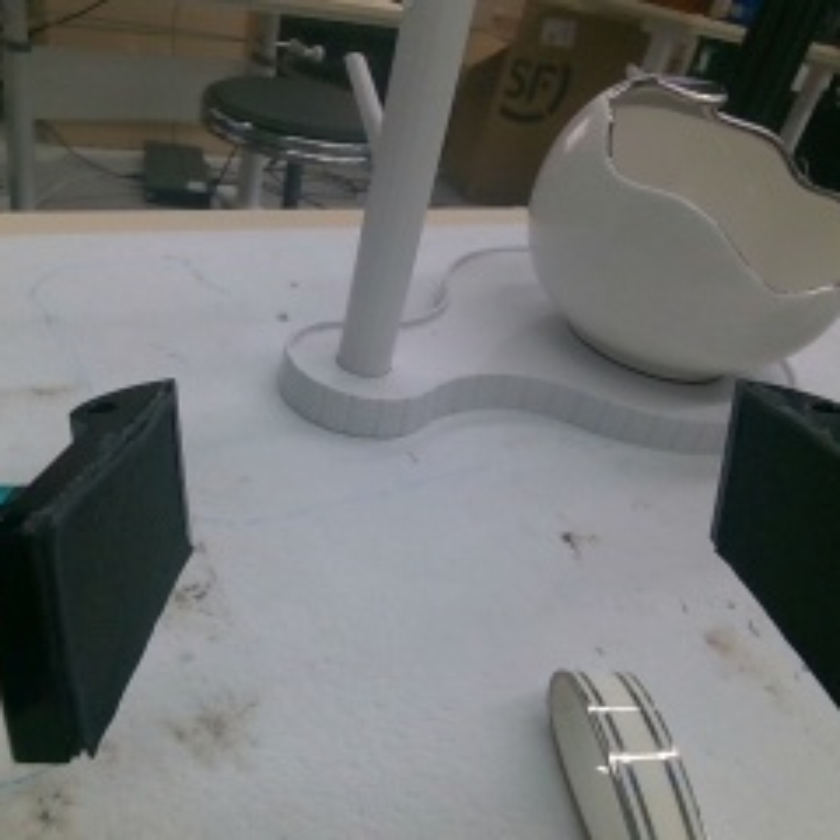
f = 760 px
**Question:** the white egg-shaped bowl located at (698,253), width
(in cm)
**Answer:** 12.3 centimeters

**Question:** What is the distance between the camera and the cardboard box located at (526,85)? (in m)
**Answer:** 2.455 meters

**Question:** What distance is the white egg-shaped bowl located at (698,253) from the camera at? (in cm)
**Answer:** 26.4 centimeters

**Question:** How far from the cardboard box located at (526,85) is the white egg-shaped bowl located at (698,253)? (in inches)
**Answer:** 96.2 inches

